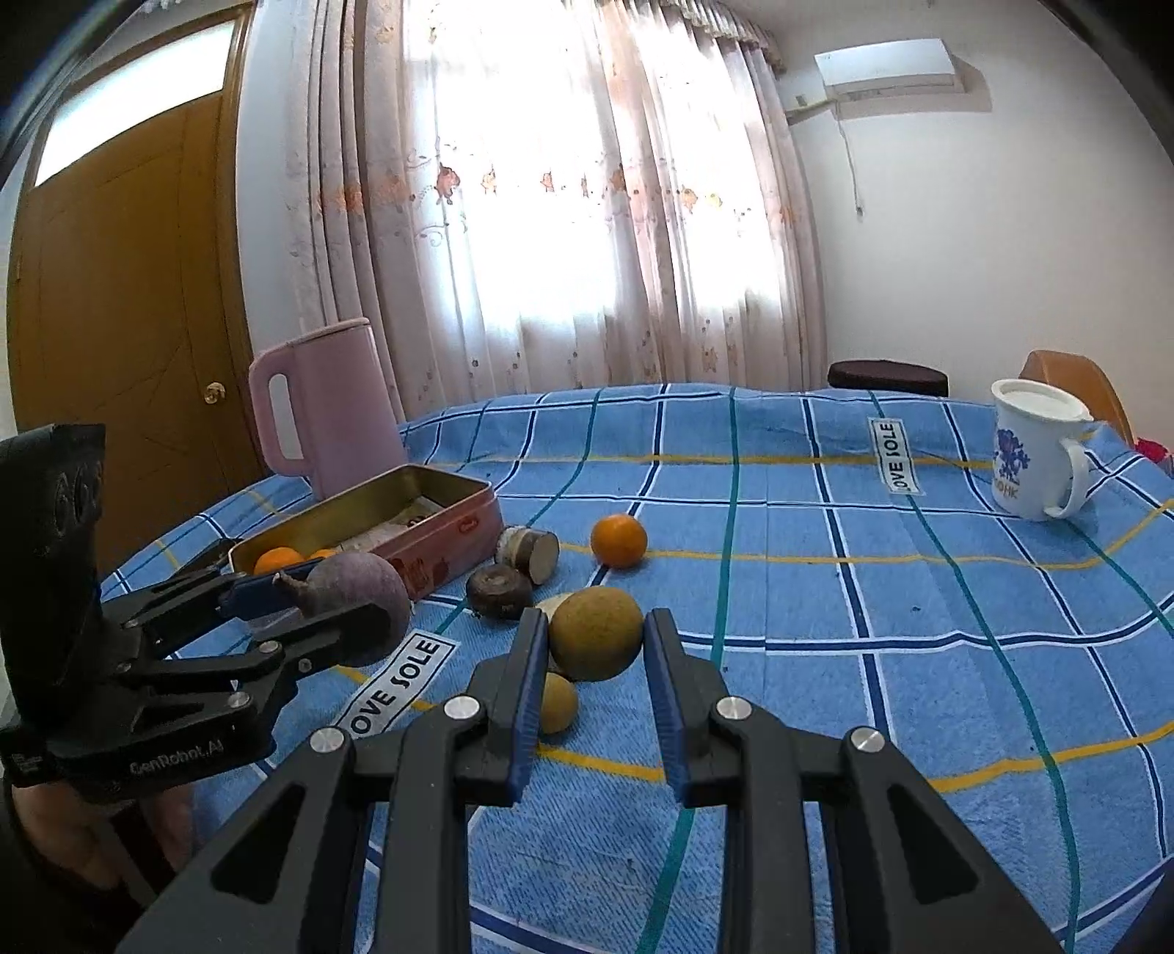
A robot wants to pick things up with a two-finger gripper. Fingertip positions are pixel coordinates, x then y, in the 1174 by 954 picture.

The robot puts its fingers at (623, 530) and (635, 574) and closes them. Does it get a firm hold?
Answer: Yes

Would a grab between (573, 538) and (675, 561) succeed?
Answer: Yes

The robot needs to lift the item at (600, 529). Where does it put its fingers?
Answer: [[584, 558], [657, 543]]

